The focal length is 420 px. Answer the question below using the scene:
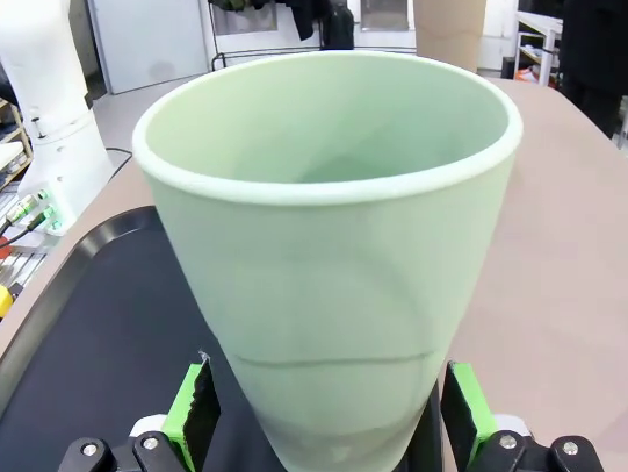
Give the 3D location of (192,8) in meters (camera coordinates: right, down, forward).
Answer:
(-1.136, -2.124, 3.424)

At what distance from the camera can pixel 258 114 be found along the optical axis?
12.3 centimetres

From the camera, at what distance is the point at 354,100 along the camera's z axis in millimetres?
126

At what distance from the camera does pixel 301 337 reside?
0.080m

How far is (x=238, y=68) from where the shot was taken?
0.114 m

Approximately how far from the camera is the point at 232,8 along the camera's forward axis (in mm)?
3267

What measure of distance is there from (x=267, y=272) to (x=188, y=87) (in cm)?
6.3

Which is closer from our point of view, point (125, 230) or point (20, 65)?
point (125, 230)

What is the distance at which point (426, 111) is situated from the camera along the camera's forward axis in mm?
115

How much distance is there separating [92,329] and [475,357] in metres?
0.239

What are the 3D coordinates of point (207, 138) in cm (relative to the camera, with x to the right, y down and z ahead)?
(-3.0, -2.7, 11.3)

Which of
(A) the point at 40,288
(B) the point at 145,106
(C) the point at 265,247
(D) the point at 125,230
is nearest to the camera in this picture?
(C) the point at 265,247

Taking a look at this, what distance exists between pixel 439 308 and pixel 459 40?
41.6 centimetres

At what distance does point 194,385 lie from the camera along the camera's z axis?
11.9 centimetres

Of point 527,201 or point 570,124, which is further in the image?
point 570,124

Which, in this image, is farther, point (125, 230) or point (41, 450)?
point (125, 230)

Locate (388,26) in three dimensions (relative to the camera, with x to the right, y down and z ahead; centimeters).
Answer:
(65.5, -187.9, 340.9)

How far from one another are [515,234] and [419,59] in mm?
233

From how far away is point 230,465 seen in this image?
175 millimetres

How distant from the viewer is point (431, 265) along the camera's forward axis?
0.231 feet

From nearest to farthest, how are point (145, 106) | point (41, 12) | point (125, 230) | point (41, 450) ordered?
point (41, 450)
point (125, 230)
point (41, 12)
point (145, 106)

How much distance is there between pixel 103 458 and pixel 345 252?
7.6 cm

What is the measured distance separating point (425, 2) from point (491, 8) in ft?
11.671
